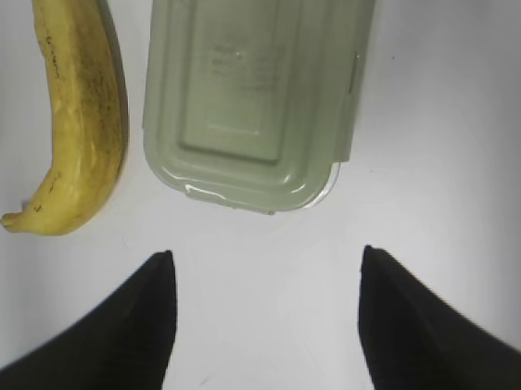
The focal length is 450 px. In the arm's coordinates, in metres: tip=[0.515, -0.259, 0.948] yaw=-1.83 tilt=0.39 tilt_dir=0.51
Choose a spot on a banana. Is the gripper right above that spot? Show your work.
Banana: pixel (88, 133)
Going straight down, the gripper lands at: (331, 191)
Error right in the picture ≈ -0.141 m
Error up in the picture ≈ 0.034 m
Picture right, in the arm's axes = (cos(yaw), sin(yaw)) = (cos(-1.83), sin(-1.83)) = (-0.256, -0.967)
Picture up, in the arm's axes = (-sin(yaw), cos(yaw)) = (0.967, -0.256)
Move = error right · picture right + error up · picture up = -0.141 · (-0.256, -0.967) + 0.034 · (0.967, -0.256) = (0.069, 0.128) m
Goal = tip + move = (0.515, -0.259) + (0.069, 0.128) = (0.584, -0.131) m
Distance to move = √(0.069² + 0.128²) = 0.145 m
Lined up (within 0.02 m)? 0.145 ≥ 0.02, so no
